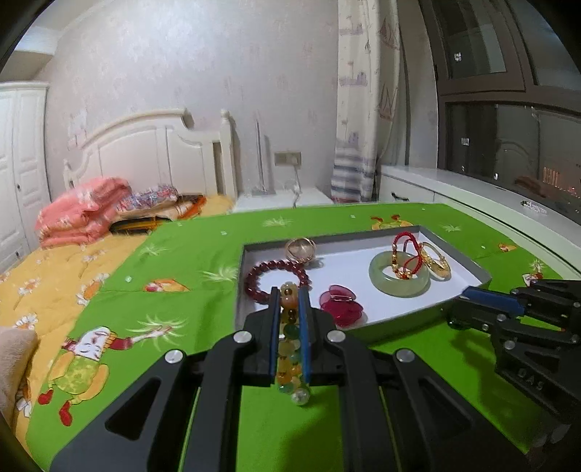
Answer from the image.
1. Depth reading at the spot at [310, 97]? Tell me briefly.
About 1.251 m.
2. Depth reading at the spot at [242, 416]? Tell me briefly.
About 0.122 m.
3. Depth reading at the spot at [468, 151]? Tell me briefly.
About 0.813 m.
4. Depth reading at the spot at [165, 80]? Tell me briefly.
About 1.060 m.
